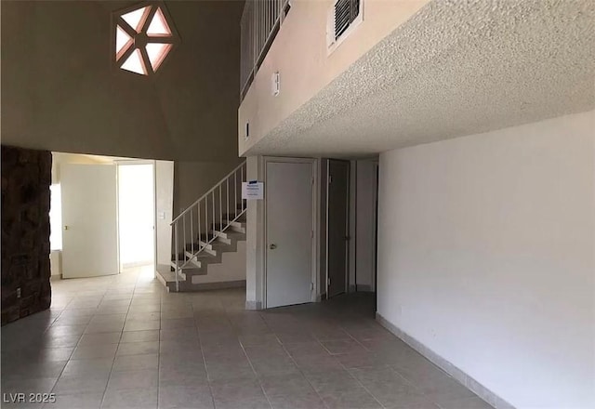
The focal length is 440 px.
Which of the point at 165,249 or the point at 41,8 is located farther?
the point at 165,249

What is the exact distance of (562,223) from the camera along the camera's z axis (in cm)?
258

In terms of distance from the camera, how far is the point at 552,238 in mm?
2652

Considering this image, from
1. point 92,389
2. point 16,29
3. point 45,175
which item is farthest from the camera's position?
point 45,175

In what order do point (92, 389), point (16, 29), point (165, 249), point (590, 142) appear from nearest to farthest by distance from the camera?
point (590, 142) → point (92, 389) → point (16, 29) → point (165, 249)

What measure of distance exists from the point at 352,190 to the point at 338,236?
2.62 feet

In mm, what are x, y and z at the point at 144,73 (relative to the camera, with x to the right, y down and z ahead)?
(-2245, -1918, 6414)

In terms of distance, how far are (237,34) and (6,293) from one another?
4797mm

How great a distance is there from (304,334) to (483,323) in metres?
2.03

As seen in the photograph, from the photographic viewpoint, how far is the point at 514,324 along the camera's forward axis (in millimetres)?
2947

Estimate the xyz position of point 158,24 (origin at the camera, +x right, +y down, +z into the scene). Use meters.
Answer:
(-2.12, -2.74, 6.66)

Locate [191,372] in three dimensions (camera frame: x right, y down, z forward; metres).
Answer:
(-0.90, 1.41, 3.68)

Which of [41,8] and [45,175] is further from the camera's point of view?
[45,175]

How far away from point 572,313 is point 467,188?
1258 mm

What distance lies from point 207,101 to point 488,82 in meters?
5.81

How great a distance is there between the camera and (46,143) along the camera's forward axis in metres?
5.62

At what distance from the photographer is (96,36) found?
5418mm

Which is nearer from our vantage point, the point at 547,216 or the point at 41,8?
the point at 547,216

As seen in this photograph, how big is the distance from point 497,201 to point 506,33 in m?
2.09

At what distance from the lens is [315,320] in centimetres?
523

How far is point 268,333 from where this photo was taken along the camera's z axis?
4.74 metres

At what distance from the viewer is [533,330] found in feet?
9.15

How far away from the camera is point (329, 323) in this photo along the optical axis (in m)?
5.12
